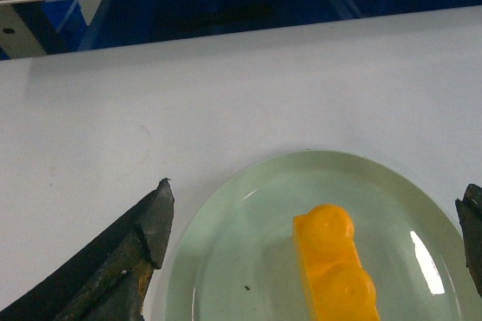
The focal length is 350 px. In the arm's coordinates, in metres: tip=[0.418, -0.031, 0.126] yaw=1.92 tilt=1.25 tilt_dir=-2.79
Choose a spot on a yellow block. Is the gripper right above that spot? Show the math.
Yellow block: pixel (336, 277)
Going straight down, the gripper lands at: (303, 292)
Gap right in the picture ≈ 0.016 m
Gap up in the picture ≈ 0.005 m
Picture right, in the arm's axes = (cos(yaw), sin(yaw)) = (cos(1.92), sin(1.92)) = (-0.342, 0.940)
Picture up, in the arm's axes = (-sin(yaw), cos(yaw)) = (-0.940, -0.342)
Move = gap right × picture right + gap up × picture up = 0.016 × (-0.342, 0.940) + 0.005 × (-0.940, -0.342) = (-0.010, 0.013) m
Target = tip + move = (0.418, -0.031) + (-0.010, 0.013) = (0.408, -0.018) m
Length of the move = √((-0.010)² + 0.013²) = 0.016 m
Lined up (within 0.02 m)? 0.016 < 0.02, so yes
